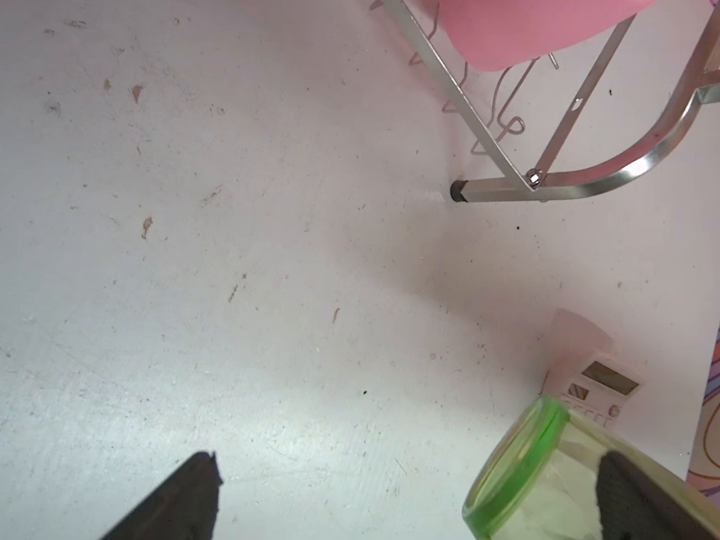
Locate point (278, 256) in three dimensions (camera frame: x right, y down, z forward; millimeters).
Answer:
(-49, -9, 269)

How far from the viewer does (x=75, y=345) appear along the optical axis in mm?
229

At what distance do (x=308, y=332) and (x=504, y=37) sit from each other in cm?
20.6

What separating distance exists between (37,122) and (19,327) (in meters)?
0.090

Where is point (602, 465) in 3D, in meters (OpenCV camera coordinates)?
(0.053, 0.040, 0.089)

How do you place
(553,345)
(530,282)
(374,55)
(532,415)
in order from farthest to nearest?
(553,345), (530,282), (374,55), (532,415)

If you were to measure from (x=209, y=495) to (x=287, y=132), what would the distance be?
8.02 inches

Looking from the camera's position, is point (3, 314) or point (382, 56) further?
point (382, 56)

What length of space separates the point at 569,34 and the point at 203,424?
0.285 meters

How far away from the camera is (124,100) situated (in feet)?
0.724

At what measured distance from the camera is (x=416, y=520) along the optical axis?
35.3 centimetres

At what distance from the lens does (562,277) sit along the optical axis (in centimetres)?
40.6

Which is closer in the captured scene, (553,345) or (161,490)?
(161,490)

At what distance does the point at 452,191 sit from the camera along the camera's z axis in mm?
323

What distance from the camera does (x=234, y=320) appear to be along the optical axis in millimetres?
262

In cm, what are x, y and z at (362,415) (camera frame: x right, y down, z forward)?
(0.4, 9.8, 31.5)

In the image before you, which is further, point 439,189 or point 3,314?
point 439,189

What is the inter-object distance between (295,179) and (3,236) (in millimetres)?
139

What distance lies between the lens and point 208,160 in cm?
24.2

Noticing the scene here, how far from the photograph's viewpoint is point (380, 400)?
0.320 m

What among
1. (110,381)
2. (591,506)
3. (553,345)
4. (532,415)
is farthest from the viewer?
(553,345)

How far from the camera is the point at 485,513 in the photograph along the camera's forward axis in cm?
15.9

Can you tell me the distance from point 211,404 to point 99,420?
0.175ft
